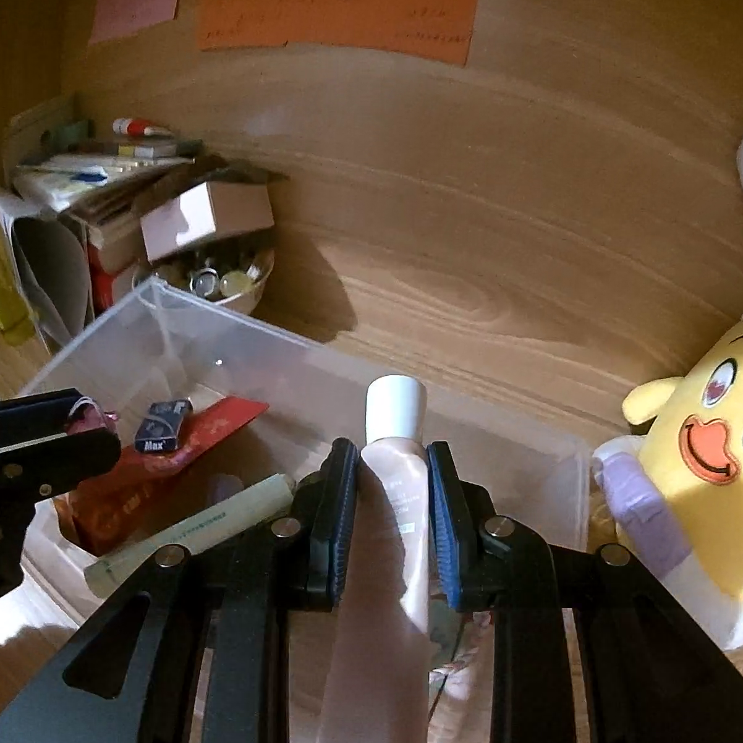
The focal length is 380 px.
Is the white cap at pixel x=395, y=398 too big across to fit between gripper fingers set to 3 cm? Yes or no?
no
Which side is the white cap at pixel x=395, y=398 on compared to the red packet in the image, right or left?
right
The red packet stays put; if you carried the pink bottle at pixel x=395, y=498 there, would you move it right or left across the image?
left
